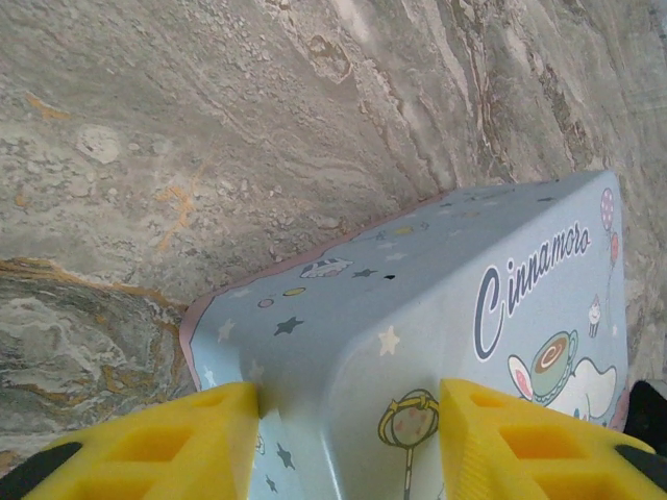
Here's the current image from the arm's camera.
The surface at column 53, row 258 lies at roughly 4.1 in from the camera.
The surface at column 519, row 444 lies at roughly 2.8 in from the camera.
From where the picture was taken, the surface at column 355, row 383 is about 3.1 in away.
